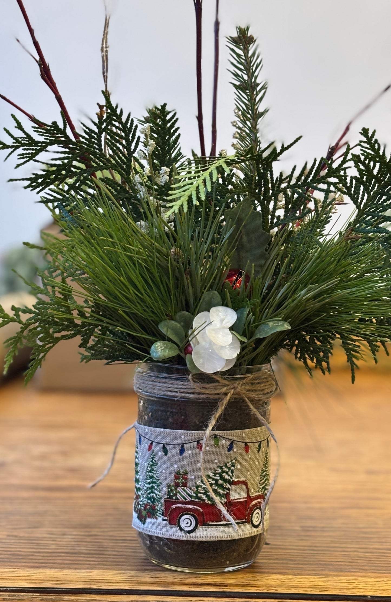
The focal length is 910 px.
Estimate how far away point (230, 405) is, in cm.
55.1
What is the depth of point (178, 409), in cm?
55.0
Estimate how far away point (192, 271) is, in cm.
52.8
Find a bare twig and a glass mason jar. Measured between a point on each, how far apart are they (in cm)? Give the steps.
Bare twig: at (105, 67), depth ≈ 56.0 cm
Glass mason jar: at (198, 420), depth ≈ 54.7 cm
Difference in the image plane ≈ 22.3 cm
Depth difference = 56.0 − 54.7 = 1.3 cm
Distance = √(difference in the image plane² + depth difference²) = √(22.3² + 1.3²) = 22.3 cm
